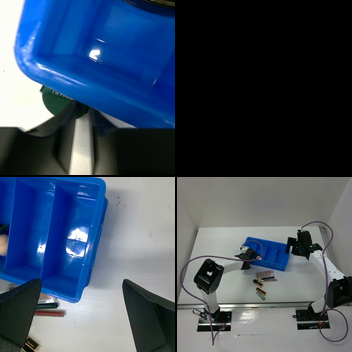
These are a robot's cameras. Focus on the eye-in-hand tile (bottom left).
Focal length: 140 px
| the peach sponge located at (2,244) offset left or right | Left by 181 mm. |
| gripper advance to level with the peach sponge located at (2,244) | 149 mm. |
